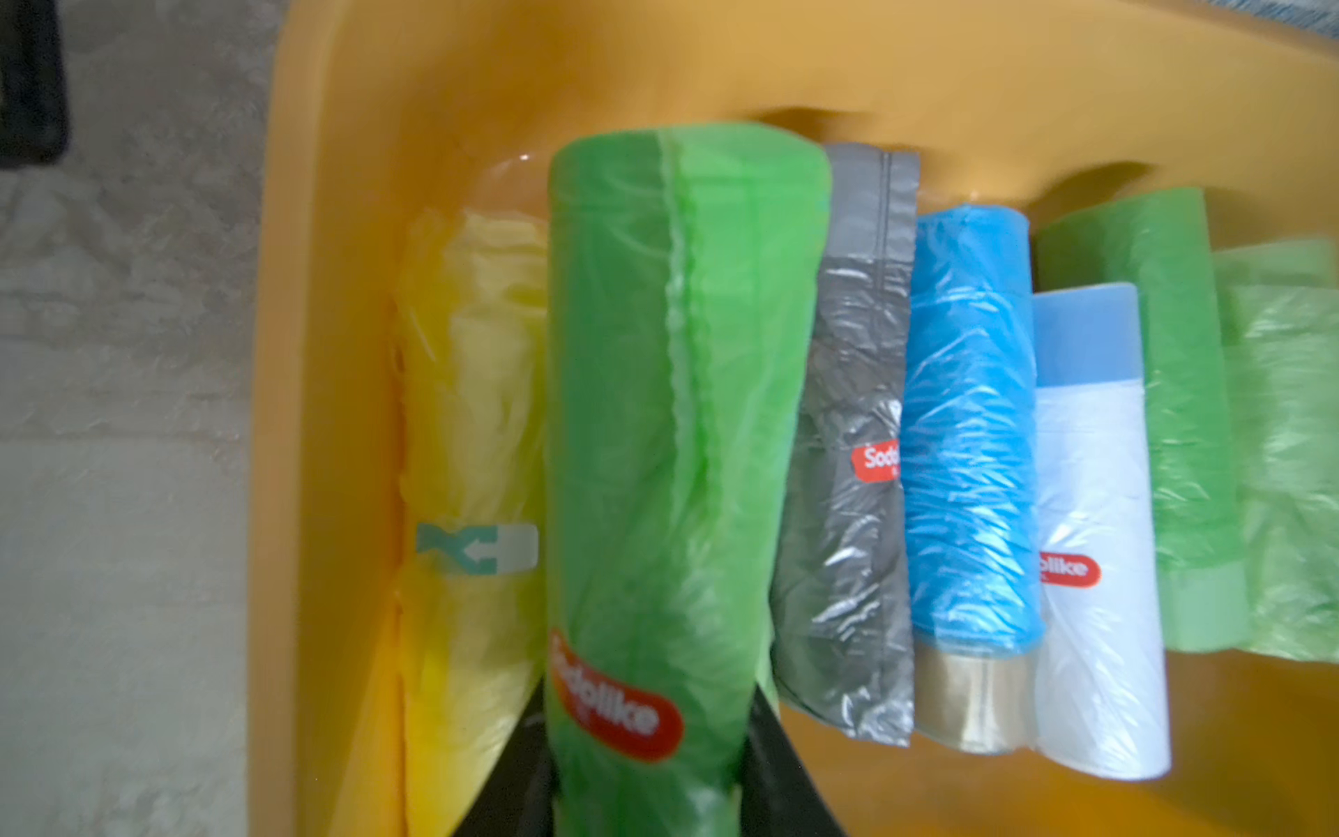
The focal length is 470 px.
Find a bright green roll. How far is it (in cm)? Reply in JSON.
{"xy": [690, 213], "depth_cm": 5.6}
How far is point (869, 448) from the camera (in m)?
0.124
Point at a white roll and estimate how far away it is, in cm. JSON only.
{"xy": [1104, 730], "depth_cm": 14.5}
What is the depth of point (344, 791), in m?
0.090
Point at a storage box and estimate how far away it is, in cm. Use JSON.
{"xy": [1057, 106], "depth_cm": 13.6}
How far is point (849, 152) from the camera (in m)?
0.126
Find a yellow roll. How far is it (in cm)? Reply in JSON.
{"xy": [471, 303], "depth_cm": 10.2}
